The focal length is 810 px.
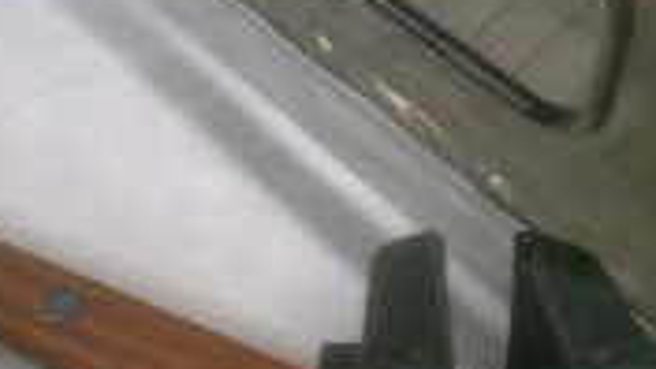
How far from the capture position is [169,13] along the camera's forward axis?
15.7 centimetres

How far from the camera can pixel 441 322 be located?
80mm

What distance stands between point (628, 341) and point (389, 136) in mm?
72

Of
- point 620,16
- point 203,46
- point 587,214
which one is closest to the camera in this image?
point 620,16

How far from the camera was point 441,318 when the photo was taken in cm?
8.0

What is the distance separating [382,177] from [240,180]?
0.92 inches

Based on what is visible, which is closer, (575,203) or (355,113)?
(575,203)

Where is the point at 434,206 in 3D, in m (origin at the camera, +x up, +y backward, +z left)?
(-0.004, -0.130, -0.017)

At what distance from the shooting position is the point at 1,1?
0.16 meters

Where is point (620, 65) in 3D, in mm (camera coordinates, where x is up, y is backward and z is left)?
(12, -78, -29)

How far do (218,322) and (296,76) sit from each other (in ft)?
0.15

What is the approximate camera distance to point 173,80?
0.15 m

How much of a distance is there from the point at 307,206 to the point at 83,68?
0.169 feet

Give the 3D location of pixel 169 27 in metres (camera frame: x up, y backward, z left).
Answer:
(0.028, -0.155, 0.029)

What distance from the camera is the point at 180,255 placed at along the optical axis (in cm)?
13.1

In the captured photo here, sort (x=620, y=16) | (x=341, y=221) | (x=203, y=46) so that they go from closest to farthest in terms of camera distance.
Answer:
(x=620, y=16), (x=341, y=221), (x=203, y=46)

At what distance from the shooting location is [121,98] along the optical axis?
0.486 feet

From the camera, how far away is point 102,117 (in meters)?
0.15

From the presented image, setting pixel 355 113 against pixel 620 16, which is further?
pixel 355 113

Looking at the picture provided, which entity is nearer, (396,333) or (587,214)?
(396,333)

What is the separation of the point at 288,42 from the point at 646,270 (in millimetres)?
77

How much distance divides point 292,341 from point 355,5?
0.162ft

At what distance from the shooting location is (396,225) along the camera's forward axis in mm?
129
